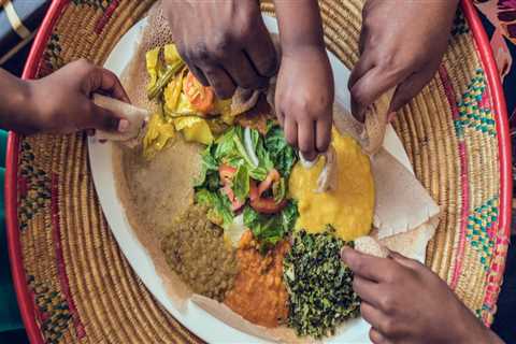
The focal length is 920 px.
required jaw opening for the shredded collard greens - 7.9 centimeters
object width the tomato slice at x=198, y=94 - 3.2 centimeters
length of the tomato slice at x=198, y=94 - 5.2 centimeters
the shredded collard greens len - 12.3 centimeters
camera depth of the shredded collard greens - 111.0 centimeters
